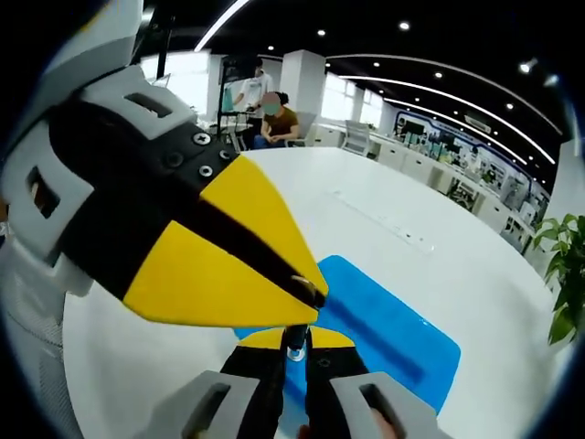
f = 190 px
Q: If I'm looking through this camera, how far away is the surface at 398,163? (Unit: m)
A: The surface at 398,163 sits about 2.122 m away.
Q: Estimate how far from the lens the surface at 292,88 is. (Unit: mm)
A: About 2998 mm from the camera.
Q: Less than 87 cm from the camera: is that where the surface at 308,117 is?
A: No.
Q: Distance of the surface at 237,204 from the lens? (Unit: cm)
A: I'd estimate 4.6 cm.
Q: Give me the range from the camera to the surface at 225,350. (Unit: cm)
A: Depth: 14.4 cm.
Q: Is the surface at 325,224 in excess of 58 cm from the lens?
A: No.
